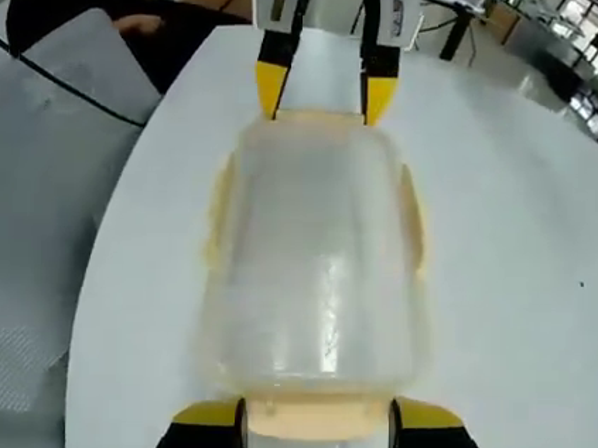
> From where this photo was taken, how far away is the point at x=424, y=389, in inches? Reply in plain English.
The distance from the camera to the point at x=424, y=389 is 8in.
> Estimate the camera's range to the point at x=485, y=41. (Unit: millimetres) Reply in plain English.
The point at x=485, y=41 appears at a camera distance of 3033mm.
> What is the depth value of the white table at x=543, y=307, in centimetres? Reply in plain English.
From the viewpoint of this photo, the white table at x=543, y=307 is 25cm away.
